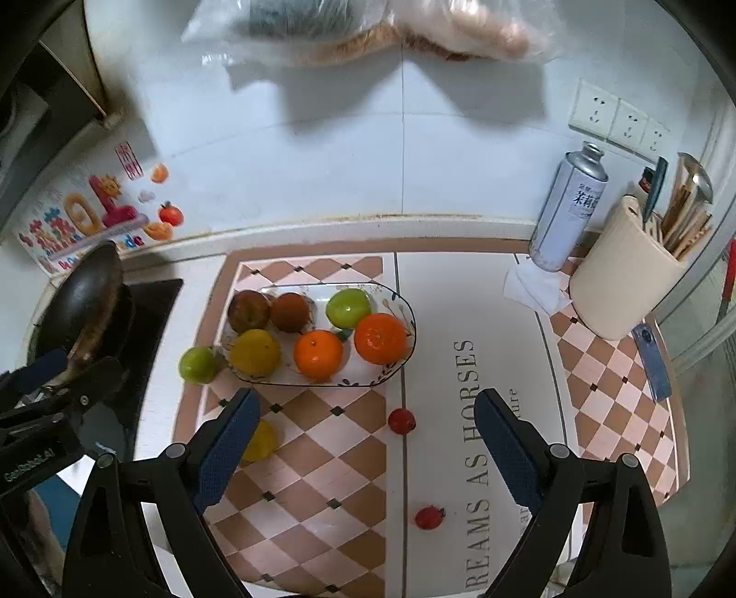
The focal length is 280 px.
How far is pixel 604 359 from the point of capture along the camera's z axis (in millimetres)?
337

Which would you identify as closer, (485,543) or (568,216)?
(485,543)

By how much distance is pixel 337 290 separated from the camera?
41.6 centimetres

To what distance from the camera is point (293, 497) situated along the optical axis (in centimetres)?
28.1

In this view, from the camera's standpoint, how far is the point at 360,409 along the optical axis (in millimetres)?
340

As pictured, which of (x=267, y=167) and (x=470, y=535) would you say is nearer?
(x=470, y=535)

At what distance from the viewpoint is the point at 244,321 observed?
353 mm

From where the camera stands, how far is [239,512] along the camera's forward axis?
0.27 meters

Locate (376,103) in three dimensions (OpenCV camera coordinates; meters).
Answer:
(0.014, -0.275, 0.301)

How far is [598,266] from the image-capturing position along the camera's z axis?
0.33m

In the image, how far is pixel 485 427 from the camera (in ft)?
0.33

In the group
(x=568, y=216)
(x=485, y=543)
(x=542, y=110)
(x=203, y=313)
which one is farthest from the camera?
(x=203, y=313)

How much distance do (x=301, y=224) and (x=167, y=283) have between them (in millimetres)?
316

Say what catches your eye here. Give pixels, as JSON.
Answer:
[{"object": "oval patterned fruit plate", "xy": [405, 318]}]

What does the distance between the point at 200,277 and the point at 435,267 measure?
44.1cm

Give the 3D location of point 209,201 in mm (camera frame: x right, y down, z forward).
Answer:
(-279, -198, 424)

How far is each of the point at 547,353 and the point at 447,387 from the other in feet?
0.55

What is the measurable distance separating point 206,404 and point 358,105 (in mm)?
465
